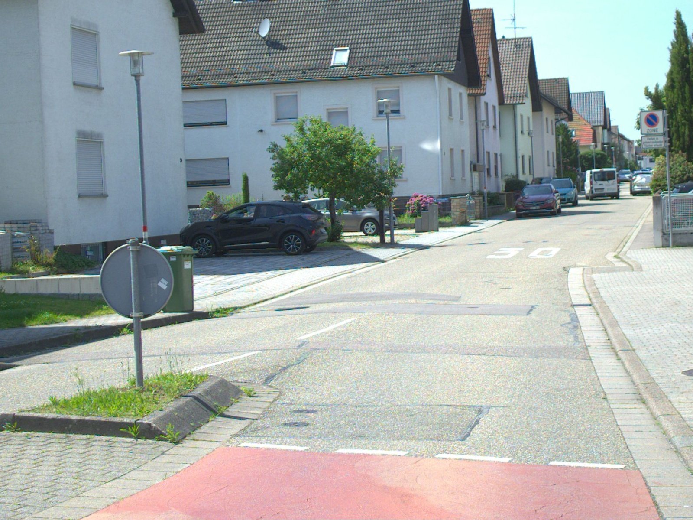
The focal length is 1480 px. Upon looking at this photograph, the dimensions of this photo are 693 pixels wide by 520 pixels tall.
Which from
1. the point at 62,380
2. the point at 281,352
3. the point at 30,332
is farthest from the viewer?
the point at 30,332

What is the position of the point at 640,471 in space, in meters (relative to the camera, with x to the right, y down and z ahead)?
(1.86, 1.33, 9.41)

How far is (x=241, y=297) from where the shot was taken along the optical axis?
92.6ft

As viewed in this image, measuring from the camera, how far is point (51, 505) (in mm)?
8361

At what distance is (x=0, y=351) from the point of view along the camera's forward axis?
1859 centimetres

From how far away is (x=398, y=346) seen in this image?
1707 cm

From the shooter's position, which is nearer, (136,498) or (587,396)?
(136,498)

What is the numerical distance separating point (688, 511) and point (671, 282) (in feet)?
63.7

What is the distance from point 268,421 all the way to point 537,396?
2.58 meters

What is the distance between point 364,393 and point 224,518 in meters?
5.32

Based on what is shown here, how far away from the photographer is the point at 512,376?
1447cm

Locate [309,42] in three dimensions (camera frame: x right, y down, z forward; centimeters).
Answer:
(-177, -1028, 7054)

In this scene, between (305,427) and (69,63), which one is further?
(69,63)

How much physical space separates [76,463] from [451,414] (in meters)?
3.53

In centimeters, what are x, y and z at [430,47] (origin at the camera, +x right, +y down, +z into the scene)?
(387, -976, 6852)

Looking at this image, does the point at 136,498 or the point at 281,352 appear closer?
the point at 136,498

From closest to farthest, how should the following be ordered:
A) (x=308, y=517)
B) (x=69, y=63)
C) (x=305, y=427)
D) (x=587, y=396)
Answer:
1. (x=308, y=517)
2. (x=305, y=427)
3. (x=587, y=396)
4. (x=69, y=63)

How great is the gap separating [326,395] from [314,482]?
3.99 m

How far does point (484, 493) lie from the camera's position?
28.5 feet

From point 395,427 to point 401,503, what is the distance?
9.36ft

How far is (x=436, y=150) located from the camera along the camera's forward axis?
67.6 meters

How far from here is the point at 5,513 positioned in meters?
8.13

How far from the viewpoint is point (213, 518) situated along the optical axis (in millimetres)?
7993
